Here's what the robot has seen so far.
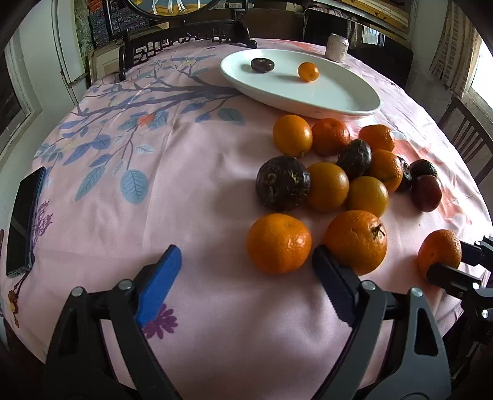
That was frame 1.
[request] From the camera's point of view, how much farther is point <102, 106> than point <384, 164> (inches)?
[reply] My estimate is 4.8 in.
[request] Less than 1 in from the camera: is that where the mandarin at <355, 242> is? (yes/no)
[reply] no
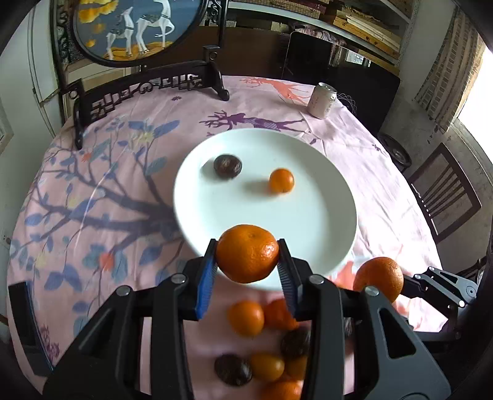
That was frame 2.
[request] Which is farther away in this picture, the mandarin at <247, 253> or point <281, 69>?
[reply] Farther: point <281, 69>
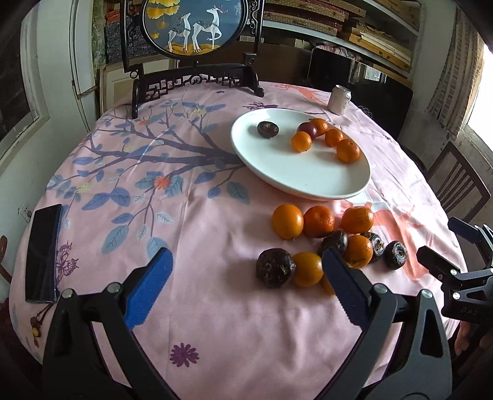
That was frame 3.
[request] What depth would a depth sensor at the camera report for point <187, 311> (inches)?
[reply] Somewhere near 5.8 in.
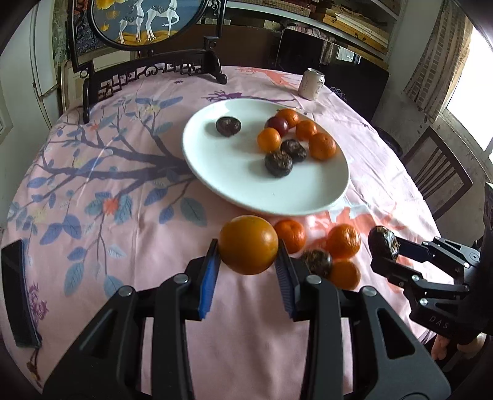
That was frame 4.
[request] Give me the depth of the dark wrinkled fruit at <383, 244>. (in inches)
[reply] Its depth is about 5.4 in.
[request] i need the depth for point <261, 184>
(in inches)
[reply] Estimated at 9.7 in.
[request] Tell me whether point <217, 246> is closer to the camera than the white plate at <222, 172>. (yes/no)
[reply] yes
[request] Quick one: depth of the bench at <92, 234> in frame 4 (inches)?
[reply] The camera is 6.5 in from the bench at <92, 234> in frame 4.
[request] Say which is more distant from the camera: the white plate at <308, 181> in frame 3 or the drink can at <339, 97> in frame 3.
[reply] The drink can is the more distant one.
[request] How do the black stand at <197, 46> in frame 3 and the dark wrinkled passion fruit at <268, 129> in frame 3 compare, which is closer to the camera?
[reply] Closer: the dark wrinkled passion fruit
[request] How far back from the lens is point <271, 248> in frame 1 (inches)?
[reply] Somewhere near 3.7 in.
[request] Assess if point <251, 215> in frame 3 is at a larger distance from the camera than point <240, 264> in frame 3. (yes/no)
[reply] yes
